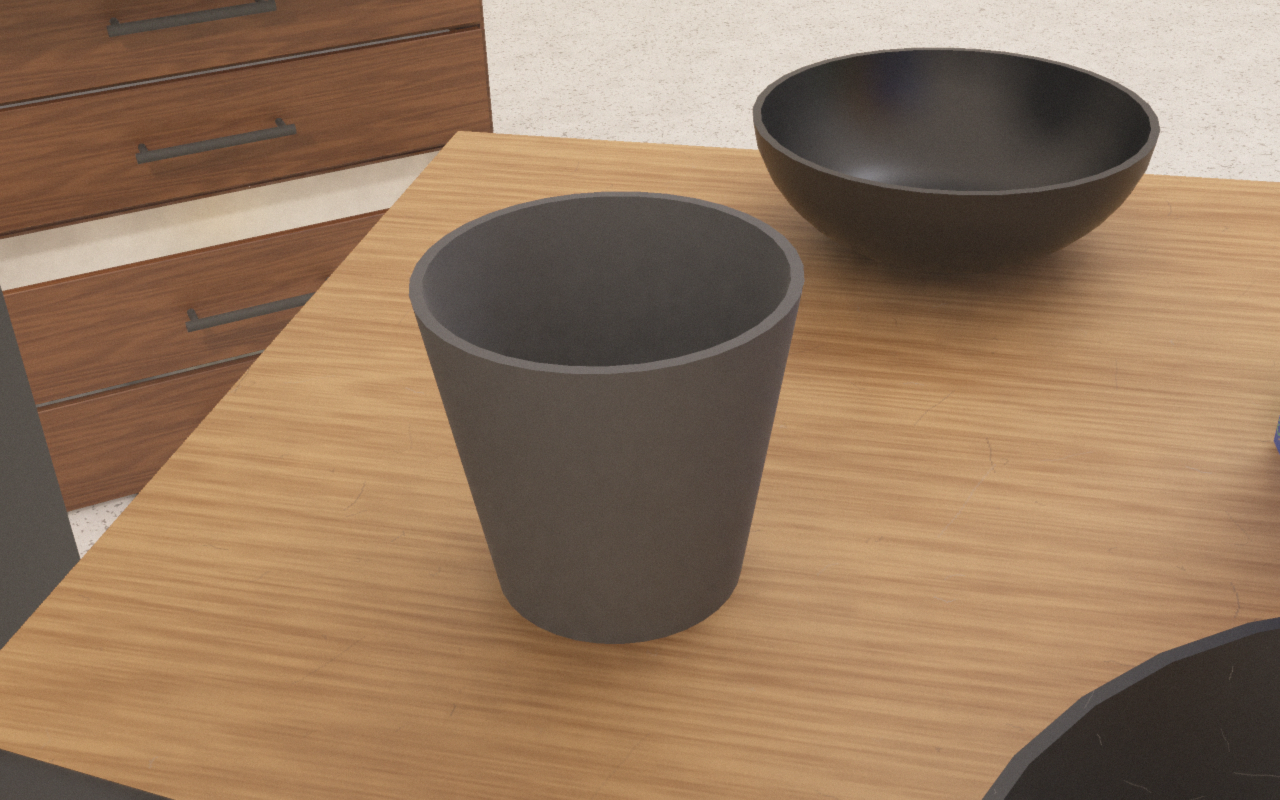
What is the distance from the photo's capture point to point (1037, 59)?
55.2 cm

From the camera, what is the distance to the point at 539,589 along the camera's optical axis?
345 mm

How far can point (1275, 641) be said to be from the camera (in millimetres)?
282

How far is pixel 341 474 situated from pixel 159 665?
83 millimetres

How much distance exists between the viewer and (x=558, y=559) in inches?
13.16

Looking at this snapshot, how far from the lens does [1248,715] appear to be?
28.0 cm

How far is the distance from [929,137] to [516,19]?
2439 mm

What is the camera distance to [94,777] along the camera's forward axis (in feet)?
0.754

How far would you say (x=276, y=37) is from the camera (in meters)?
1.511

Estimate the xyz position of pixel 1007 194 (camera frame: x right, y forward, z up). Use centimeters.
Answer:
(11.3, 45.1, 6.3)

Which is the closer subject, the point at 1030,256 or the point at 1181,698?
the point at 1181,698

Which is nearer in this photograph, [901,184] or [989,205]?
[989,205]

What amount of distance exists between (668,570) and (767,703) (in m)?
0.037

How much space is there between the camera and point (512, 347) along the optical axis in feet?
1.221

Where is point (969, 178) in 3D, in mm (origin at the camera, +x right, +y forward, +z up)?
(126, 560, 85)

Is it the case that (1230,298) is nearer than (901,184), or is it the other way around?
(1230,298)

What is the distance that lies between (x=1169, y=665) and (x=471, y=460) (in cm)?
15.4
